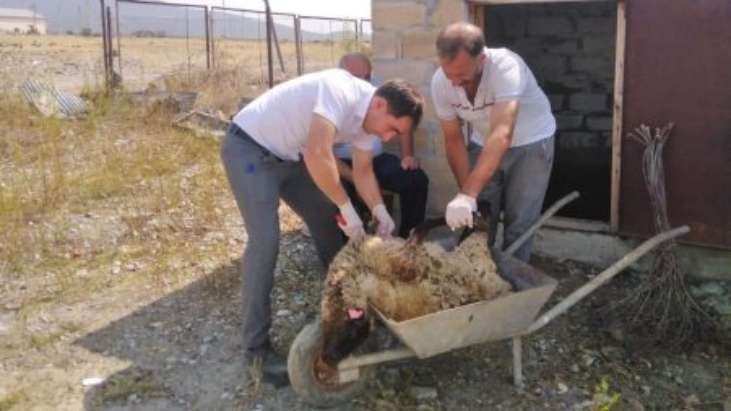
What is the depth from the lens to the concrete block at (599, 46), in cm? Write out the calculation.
Edge pixels: (582, 45), (614, 45)
Real size parallel to the image plane: about 33.7 cm
Apparent size = 614 - 582 = 32 px
Focal length: about 680 px
Distance = focal length * real size / apparent size = 680 * 33.7 / 32 = 716.1 cm
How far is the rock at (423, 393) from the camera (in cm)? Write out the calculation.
Edge pixels: (409, 392), (437, 394)
Real size parallel to the image plane: about 13.4 cm
Apparent size = sqrt((437 - 409)^2 + (394 - 392)^2) = 28 px
Distance = focal length * real size / apparent size = 680 * 13.4 / 28 = 325.4 cm
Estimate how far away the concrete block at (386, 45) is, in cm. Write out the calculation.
Edge pixels: (371, 45), (401, 45)
Real size parallel to the image plane: about 20.5 cm
Apparent size = 401 - 371 = 30 px
Distance = focal length * real size / apparent size = 680 * 20.5 / 30 = 464.7 cm
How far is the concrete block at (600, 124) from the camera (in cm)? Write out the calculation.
Edge pixels: (585, 122), (612, 122)
Real size parallel to the image plane: about 28.7 cm
Apparent size = 612 - 585 = 27 px
Distance = focal length * real size / apparent size = 680 * 28.7 / 27 = 722.8 cm
